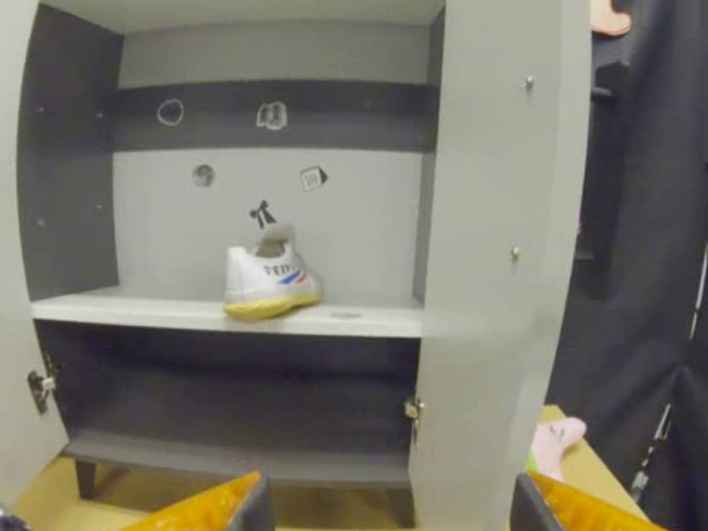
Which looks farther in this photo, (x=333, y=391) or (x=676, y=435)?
(x=676, y=435)

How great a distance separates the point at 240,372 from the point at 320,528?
321mm

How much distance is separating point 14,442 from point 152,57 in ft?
2.172

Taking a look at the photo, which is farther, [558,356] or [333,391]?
[558,356]

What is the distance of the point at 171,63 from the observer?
672 millimetres

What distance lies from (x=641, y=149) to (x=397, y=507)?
0.968m

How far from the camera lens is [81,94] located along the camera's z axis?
1.819 ft

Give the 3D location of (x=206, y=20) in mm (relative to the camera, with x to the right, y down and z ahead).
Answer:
(-231, -426, 613)

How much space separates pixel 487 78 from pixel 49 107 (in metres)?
0.514

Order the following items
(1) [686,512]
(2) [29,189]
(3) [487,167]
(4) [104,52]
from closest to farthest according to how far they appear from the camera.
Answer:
(3) [487,167] < (2) [29,189] < (4) [104,52] < (1) [686,512]

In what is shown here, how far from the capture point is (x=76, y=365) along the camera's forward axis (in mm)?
566

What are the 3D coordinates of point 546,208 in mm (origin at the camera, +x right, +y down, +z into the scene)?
(83, -29, 194)

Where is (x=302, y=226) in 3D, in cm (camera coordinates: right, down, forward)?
(-8.0, -6.9, 73.7)

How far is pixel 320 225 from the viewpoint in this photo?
0.738 metres

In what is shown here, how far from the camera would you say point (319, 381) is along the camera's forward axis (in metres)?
0.730

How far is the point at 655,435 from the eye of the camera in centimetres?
108.2

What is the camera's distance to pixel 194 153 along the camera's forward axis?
2.320ft

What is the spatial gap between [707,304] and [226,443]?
1.094 meters

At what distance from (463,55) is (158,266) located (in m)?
0.602

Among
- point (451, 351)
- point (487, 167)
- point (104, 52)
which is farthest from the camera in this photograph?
point (104, 52)

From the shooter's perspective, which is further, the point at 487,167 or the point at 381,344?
the point at 381,344

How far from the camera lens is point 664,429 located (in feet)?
3.422

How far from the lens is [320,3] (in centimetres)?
56.1
